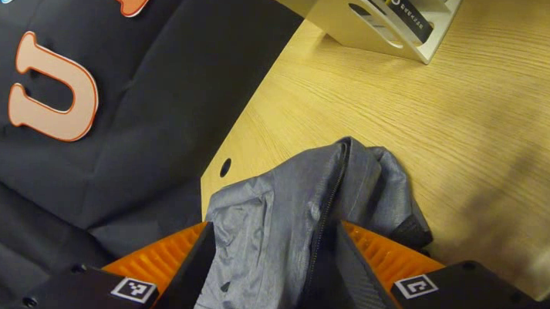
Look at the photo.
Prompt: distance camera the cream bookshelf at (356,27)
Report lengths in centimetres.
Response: 25.9 centimetres

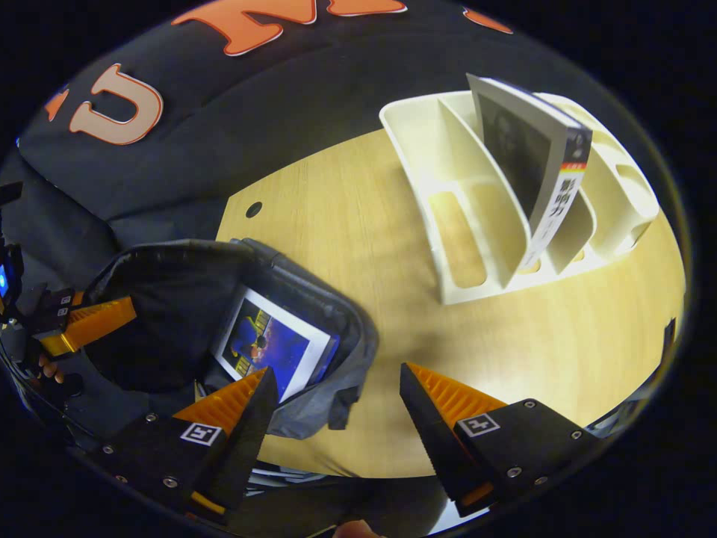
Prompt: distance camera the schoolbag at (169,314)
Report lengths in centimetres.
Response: 22.2 centimetres

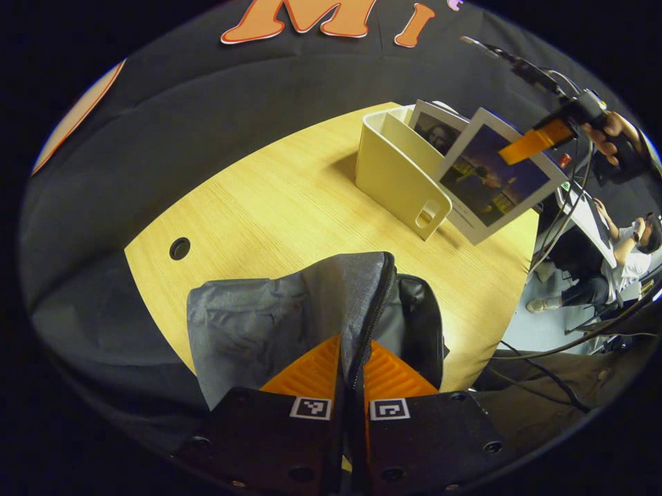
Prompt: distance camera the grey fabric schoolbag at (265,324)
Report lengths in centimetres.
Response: 31.5 centimetres

